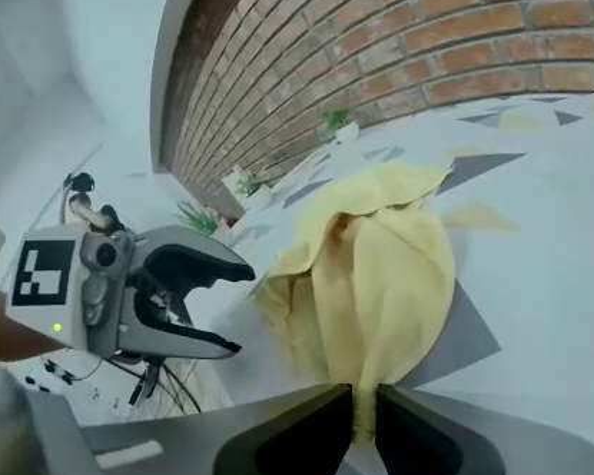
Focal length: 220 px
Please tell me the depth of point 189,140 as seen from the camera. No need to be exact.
About 57 in.
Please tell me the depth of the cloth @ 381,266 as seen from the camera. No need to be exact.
About 5 in.
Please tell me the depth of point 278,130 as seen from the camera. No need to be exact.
About 32 in.
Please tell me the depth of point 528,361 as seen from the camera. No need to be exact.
About 2 in.
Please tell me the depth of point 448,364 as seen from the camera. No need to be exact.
About 3 in.
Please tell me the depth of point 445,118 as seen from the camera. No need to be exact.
About 13 in.
